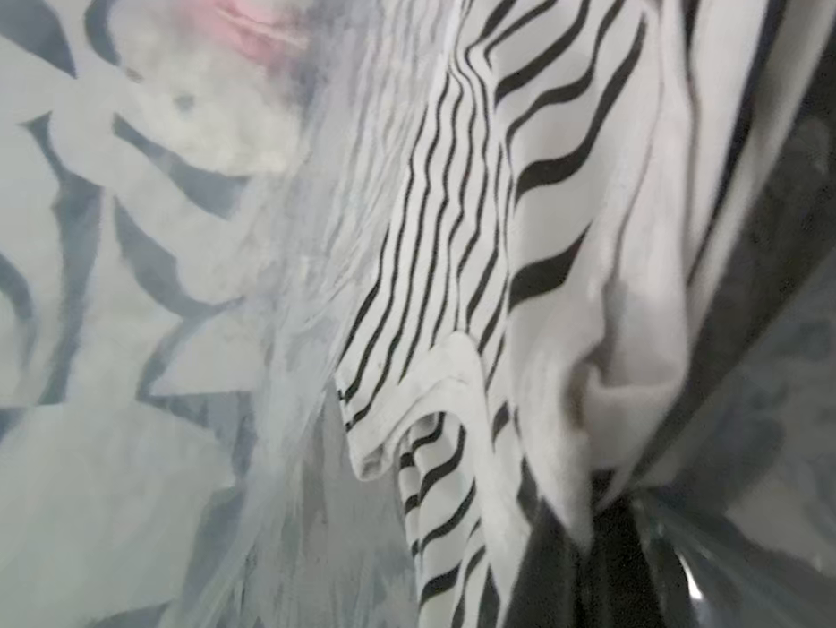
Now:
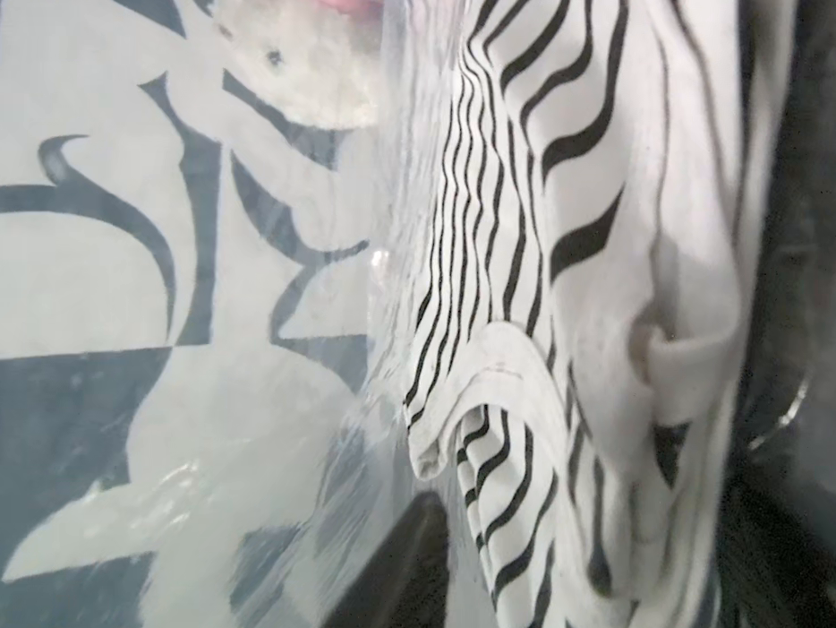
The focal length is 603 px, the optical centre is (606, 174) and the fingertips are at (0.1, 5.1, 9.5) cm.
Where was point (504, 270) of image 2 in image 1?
[473, 282]
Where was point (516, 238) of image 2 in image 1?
[490, 252]
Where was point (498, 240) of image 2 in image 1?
[474, 250]
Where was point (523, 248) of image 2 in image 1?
[494, 263]
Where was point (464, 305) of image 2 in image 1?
[429, 308]
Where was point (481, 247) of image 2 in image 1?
[455, 253]
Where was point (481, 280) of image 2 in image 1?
[450, 287]
